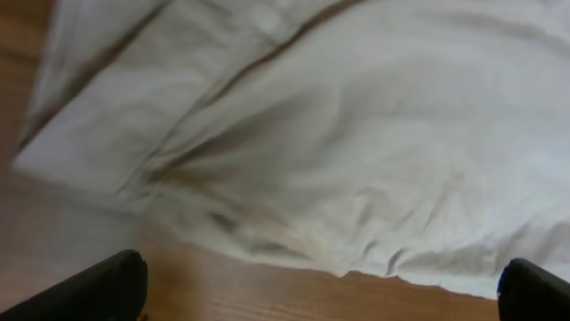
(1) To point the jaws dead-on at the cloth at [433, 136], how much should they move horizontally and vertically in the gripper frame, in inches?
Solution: The gripper should go 2.8 inches to the right and 1.4 inches down.
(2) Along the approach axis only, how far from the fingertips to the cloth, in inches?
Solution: 6.1 inches.
